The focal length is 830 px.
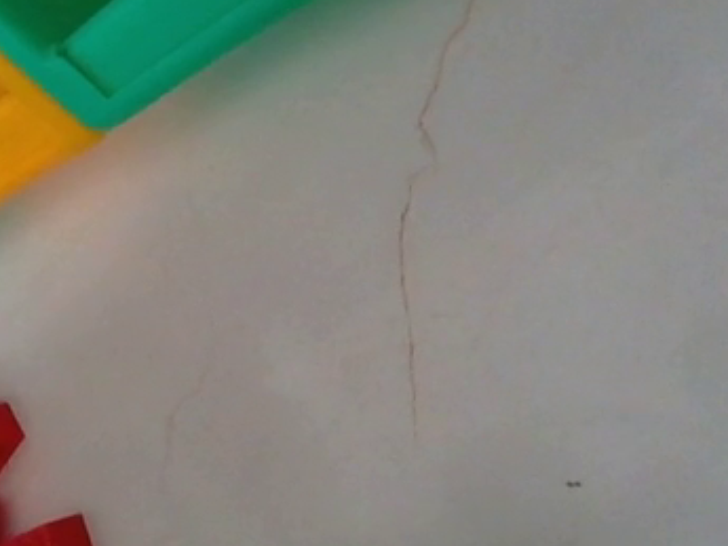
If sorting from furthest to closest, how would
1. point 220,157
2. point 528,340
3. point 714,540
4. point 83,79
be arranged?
point 220,157 > point 83,79 > point 528,340 > point 714,540

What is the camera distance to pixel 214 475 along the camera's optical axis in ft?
0.916

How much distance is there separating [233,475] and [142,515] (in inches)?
2.15

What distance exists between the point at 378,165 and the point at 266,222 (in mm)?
44

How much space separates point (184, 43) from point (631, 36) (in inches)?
4.43

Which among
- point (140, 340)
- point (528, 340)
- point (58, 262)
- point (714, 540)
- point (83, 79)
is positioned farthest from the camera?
point (58, 262)

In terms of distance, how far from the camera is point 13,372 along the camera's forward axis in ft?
1.142

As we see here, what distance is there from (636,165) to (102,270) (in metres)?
0.196

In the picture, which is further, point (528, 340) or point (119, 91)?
point (119, 91)

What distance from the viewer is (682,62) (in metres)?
0.191

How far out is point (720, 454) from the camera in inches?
7.40

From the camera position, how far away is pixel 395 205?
23.3 cm

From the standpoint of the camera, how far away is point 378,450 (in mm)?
240

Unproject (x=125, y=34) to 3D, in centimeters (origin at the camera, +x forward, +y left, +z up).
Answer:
(22.9, 6.6, 6.5)

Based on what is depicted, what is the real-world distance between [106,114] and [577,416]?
0.161 meters

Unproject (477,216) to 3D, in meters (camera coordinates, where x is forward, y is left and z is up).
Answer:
(0.219, -0.029, 0.014)

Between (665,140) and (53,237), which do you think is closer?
(665,140)

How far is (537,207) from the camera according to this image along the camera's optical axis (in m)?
0.210

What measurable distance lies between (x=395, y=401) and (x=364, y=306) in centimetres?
2.9

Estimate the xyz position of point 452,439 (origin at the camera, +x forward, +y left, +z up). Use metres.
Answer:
(0.226, -0.024, -0.046)

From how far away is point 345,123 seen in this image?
24.2 cm

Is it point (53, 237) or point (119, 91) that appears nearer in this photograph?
point (119, 91)

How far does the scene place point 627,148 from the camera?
19.8 cm
